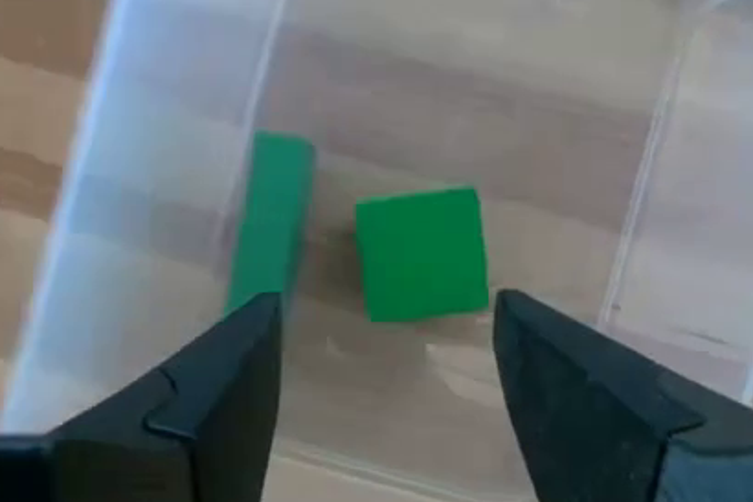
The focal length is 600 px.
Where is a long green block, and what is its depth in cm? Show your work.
Location: (272, 230)
Endpoints: (240, 219), (301, 231)
Size in the image = sqrt((301 - 240)^2 + (231 - 219)^2) = 62 px
Actual size: about 1.6 cm
Depth = focal length * actual size / size in the image = 600 * 1.6 / 62 = 15.5 cm
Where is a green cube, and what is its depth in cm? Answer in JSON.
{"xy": [423, 254], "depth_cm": 14.6}
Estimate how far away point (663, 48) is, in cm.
18.0
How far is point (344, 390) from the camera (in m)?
0.181
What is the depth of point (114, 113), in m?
0.184
